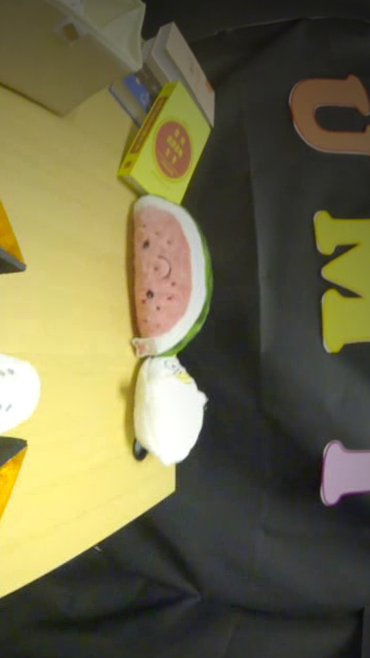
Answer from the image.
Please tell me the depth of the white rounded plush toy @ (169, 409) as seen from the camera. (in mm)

543 millimetres from the camera.

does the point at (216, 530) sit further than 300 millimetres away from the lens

Yes

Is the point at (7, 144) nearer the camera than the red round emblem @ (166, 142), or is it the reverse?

The point at (7, 144) is closest.

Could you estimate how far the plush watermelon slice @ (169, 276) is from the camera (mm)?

About 577 millimetres.

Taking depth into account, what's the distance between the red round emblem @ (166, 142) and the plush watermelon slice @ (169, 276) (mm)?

My estimate is 302 millimetres.

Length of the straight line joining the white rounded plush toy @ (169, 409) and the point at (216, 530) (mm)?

Looks like 504 millimetres.

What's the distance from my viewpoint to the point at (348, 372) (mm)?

The depth is 699 millimetres.

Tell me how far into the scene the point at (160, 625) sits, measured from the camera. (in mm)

It's roughly 608 millimetres from the lens.

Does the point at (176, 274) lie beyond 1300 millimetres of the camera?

No

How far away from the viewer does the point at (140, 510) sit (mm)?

596 millimetres, roughly.

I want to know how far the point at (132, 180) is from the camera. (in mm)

It's roughly 592 millimetres from the lens.

